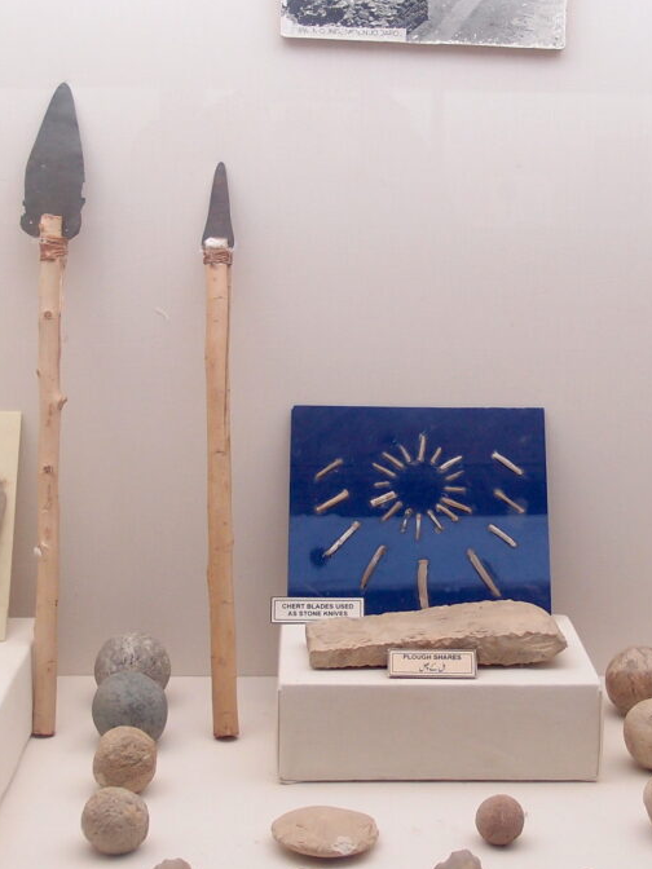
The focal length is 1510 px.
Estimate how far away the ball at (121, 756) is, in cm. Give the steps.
Endpoints: (130, 726), (130, 792)
Physical size ≈ 6.2 cm
Size in pixels = 792 - 726 = 66 px
Distance from the camera = focal length × physical size / size in pixels = 1510 × 6.2 / 66 = 141.8 cm
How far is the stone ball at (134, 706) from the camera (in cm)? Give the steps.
Endpoints: (91, 706), (168, 706)
Physical size ≈ 6.9 cm
Size in pixels = 168 - 91 = 77 px
Distance from the camera = focal length × physical size / size in pixels = 1510 × 6.9 / 77 = 135.3 cm
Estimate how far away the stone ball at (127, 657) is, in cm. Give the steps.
Endpoints: (94, 662), (171, 662)
Physical size ≈ 7.8 cm
Size in pixels = 171 - 94 = 77 px
Distance from the camera = focal length × physical size / size in pixels = 1510 × 7.8 / 77 = 153.0 cm
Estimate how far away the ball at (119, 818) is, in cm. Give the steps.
Endpoints: (115, 787), (115, 857)
Physical size ≈ 6.0 cm
Size in pixels = 857 - 787 = 70 px
Distance from the camera = focal length × physical size / size in pixels = 1510 × 6.0 / 70 = 129.4 cm
